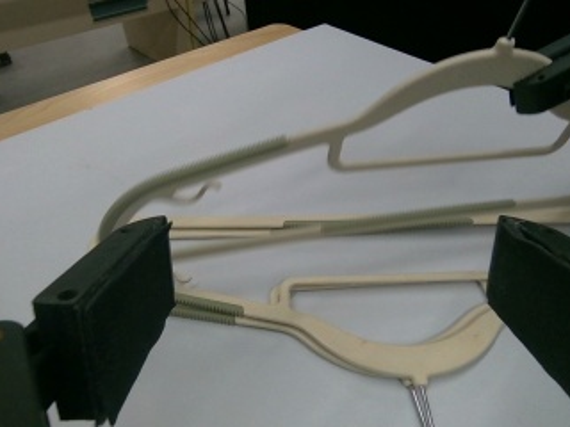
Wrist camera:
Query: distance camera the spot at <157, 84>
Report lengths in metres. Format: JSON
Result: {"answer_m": 0.466}
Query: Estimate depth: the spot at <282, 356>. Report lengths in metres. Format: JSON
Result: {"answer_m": 0.232}
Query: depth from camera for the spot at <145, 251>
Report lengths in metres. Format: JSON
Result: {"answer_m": 0.083}
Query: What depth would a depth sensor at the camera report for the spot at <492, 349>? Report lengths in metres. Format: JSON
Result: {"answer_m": 0.237}
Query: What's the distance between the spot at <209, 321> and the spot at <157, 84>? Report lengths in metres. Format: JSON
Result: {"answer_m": 0.330}
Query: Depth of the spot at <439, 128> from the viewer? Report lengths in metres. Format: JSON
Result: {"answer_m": 0.413}
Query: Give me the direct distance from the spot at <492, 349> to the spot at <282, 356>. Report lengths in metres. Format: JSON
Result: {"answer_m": 0.131}
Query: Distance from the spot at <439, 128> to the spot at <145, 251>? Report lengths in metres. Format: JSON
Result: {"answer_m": 0.397}
